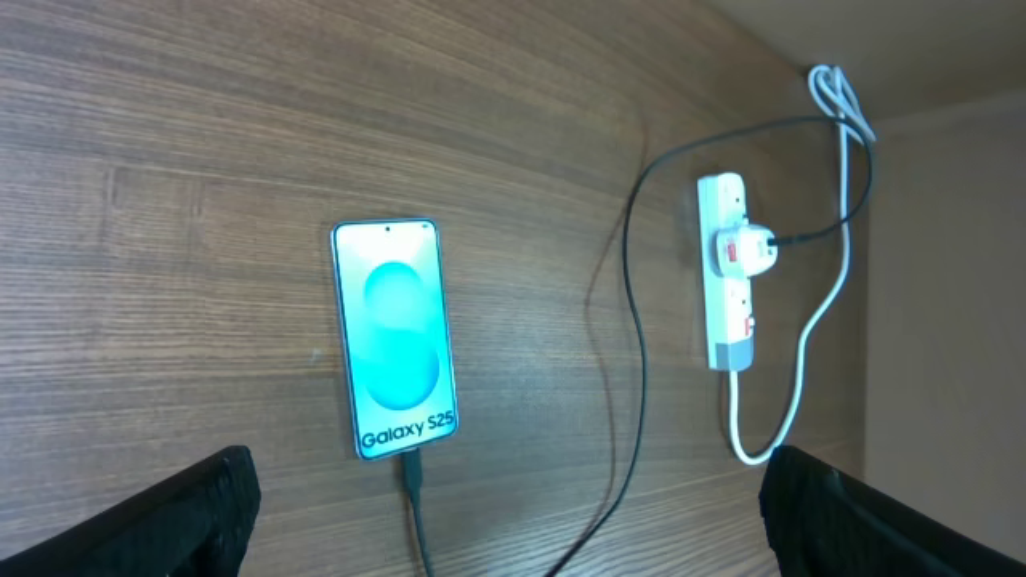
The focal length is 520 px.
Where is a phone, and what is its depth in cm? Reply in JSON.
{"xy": [387, 250], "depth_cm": 32.8}
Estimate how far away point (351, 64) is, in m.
0.325
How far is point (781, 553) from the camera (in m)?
0.090
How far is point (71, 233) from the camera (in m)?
0.243
